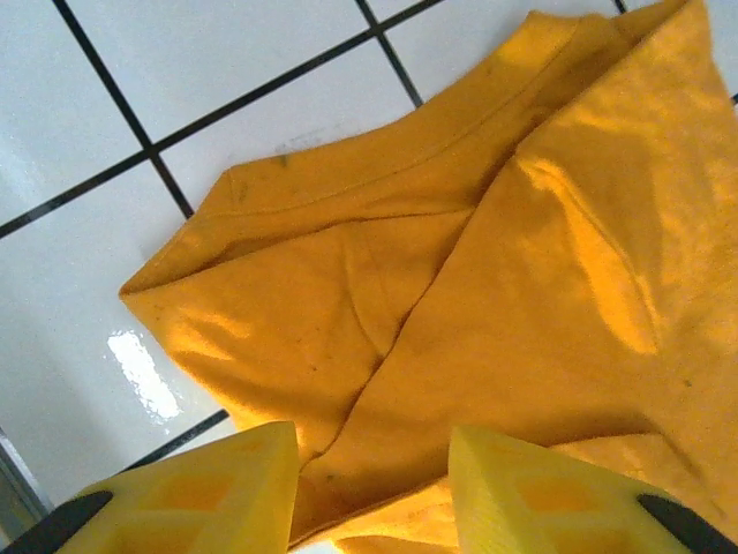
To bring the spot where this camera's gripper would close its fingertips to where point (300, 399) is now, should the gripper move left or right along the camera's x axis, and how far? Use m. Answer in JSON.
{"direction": "left", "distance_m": 0.027}

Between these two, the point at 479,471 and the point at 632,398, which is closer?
the point at 479,471

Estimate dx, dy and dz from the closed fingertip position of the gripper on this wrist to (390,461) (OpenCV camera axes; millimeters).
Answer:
(8, 37, 84)

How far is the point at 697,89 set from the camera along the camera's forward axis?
194 millimetres

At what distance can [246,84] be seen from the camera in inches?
6.87

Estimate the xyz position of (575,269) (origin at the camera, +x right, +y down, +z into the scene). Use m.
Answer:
(0.090, -0.004, 0.195)

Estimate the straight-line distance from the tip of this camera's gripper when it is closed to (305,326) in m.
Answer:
0.089

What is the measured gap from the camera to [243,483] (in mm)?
67

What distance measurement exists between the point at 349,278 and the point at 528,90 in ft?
0.356

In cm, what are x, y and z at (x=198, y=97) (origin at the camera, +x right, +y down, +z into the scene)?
(-6.4, -6.9, 17.2)

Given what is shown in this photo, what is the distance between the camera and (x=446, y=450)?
181 mm

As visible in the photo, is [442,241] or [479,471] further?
[442,241]

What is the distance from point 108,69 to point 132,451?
5.64 inches

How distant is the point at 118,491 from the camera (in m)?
0.064

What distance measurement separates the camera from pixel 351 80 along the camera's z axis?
180 millimetres

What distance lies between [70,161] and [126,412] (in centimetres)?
9.6

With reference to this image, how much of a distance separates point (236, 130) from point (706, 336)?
0.222 m

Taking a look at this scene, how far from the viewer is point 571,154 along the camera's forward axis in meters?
0.188

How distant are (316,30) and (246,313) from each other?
11.3cm

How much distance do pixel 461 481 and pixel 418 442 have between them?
101mm

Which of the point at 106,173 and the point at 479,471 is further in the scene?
the point at 106,173

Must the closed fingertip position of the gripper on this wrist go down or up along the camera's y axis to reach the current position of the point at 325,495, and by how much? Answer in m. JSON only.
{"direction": "down", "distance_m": 0.049}

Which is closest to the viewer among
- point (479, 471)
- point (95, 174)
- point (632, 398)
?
point (479, 471)

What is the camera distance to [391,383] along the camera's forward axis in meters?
0.182

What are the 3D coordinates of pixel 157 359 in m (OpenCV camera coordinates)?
(-0.079, 0.030, 0.172)

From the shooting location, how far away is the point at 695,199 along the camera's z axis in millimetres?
193

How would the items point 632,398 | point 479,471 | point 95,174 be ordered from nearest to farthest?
point 479,471 < point 95,174 < point 632,398
